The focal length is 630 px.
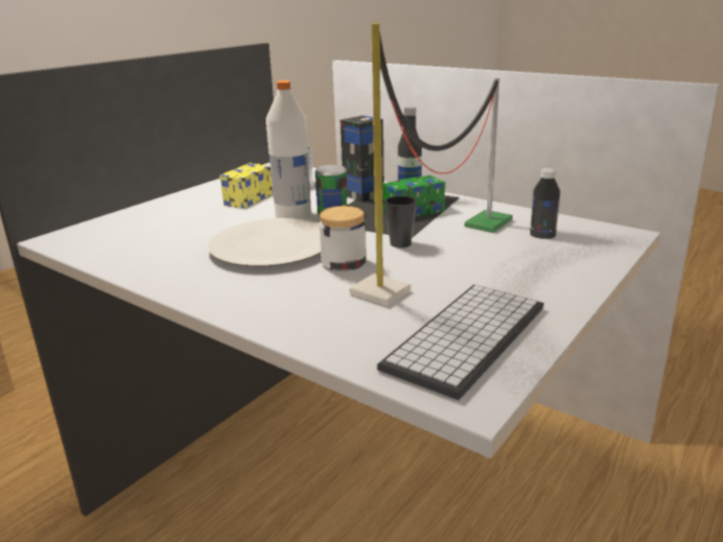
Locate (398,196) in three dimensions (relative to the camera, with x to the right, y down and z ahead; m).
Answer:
(0.077, -0.155, 1.307)

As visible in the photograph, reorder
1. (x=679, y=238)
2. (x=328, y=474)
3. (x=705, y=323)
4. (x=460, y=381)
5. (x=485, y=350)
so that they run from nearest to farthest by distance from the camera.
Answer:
1. (x=460, y=381)
2. (x=485, y=350)
3. (x=679, y=238)
4. (x=328, y=474)
5. (x=705, y=323)

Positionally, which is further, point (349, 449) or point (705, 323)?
point (705, 323)

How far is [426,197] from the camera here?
1458 millimetres

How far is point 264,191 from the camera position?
161.9cm

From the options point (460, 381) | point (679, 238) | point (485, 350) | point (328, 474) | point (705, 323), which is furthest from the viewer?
point (705, 323)

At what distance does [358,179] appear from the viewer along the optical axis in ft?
5.095

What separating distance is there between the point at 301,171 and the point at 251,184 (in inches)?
7.89

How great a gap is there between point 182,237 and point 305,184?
0.976 ft

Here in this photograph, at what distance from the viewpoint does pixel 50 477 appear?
1845 mm

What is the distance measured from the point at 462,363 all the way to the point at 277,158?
0.721 meters

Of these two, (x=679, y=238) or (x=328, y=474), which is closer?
(x=679, y=238)

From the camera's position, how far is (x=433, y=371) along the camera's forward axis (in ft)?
2.828

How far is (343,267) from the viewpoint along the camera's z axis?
47.01 inches

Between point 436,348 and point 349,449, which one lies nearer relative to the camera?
point 436,348

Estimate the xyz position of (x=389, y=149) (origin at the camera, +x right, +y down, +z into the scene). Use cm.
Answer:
(9.2, -40.3, 208.4)

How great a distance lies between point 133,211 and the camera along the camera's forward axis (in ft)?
5.113

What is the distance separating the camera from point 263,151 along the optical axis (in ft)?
6.272

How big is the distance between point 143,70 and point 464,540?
1405 mm

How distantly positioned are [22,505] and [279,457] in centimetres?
70.0

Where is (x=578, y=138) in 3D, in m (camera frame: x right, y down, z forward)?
(0.588, -0.360, 1.692)

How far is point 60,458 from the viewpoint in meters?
1.916

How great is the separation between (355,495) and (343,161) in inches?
35.68
